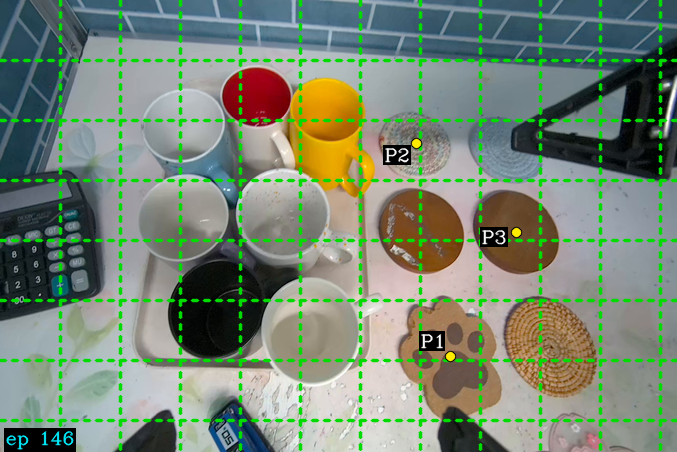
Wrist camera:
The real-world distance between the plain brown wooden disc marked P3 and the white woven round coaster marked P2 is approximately 179 mm.
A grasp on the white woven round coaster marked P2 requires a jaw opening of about 109 mm.
